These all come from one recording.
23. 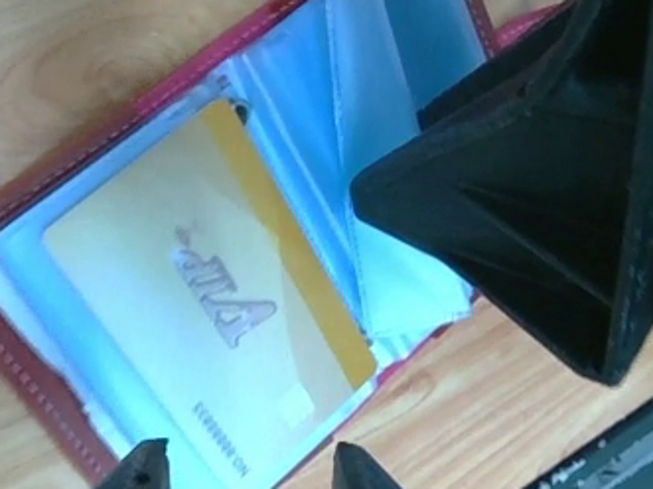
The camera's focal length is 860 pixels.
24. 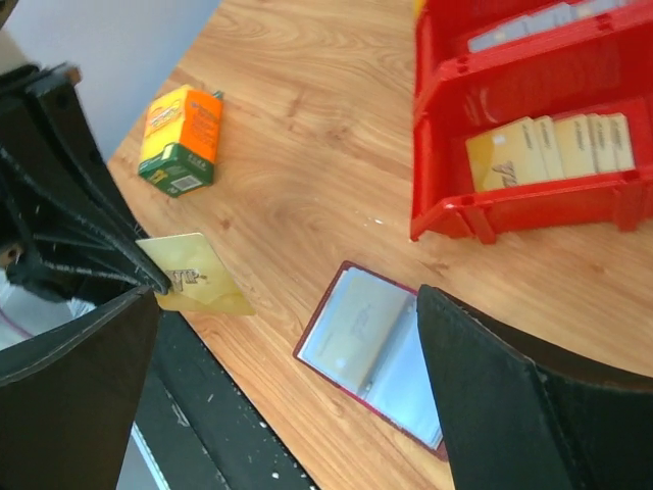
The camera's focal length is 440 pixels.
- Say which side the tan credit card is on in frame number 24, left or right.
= right
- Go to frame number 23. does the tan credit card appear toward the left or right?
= left
